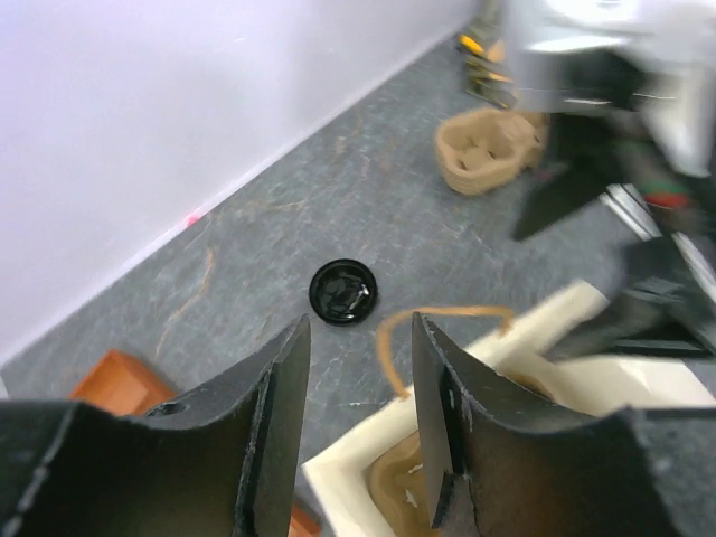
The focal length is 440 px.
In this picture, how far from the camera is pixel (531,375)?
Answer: 44.7 cm.
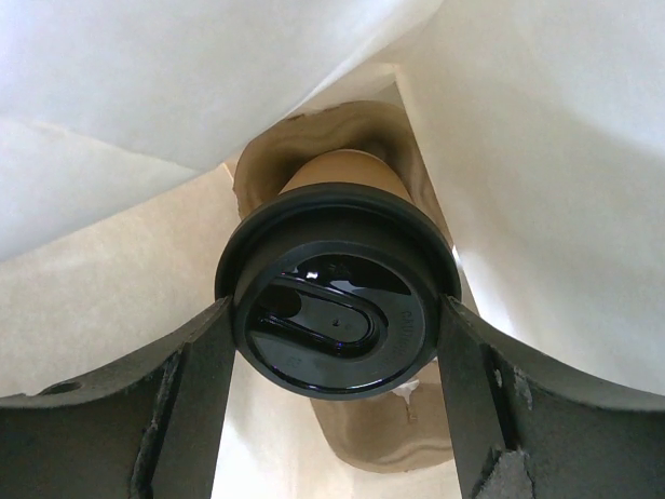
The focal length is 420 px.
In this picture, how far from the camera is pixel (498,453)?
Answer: 8.5 cm.
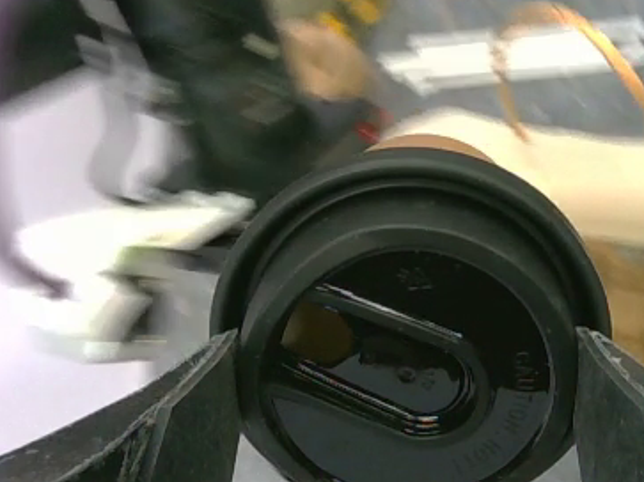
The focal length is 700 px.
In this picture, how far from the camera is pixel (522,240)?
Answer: 13.7 cm.
